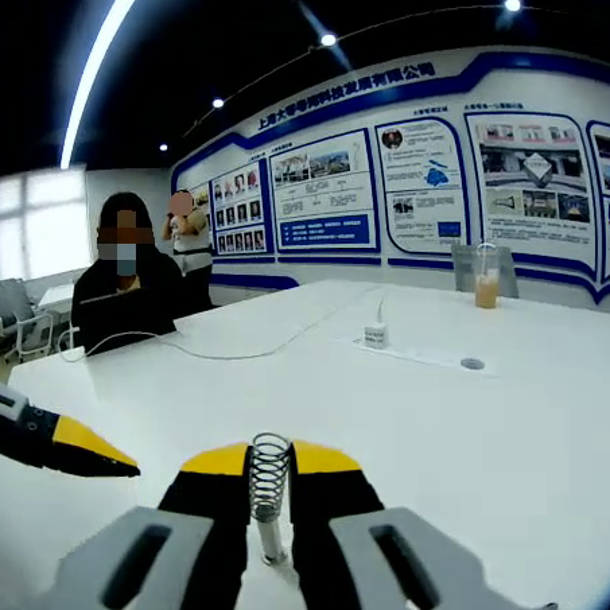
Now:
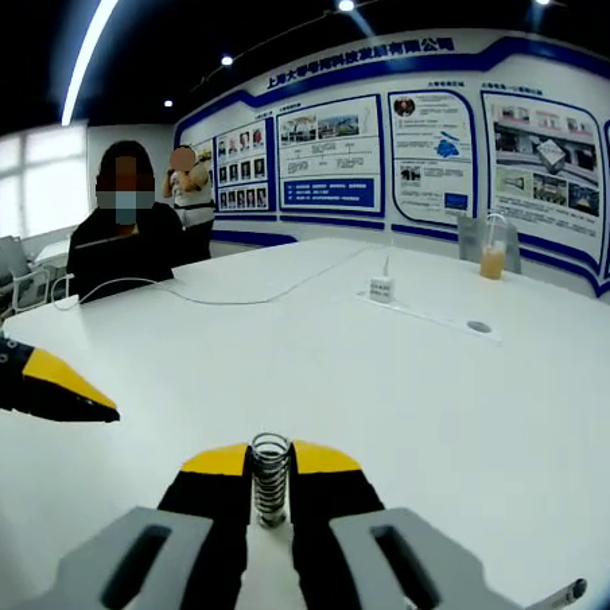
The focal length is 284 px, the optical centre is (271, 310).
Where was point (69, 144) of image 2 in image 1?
[68, 188]
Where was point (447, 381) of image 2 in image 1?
[439, 423]
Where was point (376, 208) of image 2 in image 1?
[371, 243]
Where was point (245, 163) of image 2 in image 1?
[241, 206]
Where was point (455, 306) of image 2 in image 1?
[450, 343]
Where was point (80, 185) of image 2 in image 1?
[80, 228]
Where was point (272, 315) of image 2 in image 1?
[272, 369]
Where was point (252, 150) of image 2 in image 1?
[247, 192]
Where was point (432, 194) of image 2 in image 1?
[426, 225]
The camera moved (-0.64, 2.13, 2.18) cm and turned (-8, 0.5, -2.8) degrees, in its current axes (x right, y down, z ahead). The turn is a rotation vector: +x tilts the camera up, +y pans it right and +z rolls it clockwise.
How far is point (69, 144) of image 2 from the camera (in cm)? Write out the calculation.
In image 1: (68, 188)
Lens distortion: too large to triangulate
Estimated depth ≈ 300.2 cm
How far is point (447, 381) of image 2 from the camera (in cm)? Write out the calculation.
In image 1: (439, 423)
Lens distortion: too large to triangulate
Estimated depth ≈ 23.6 cm
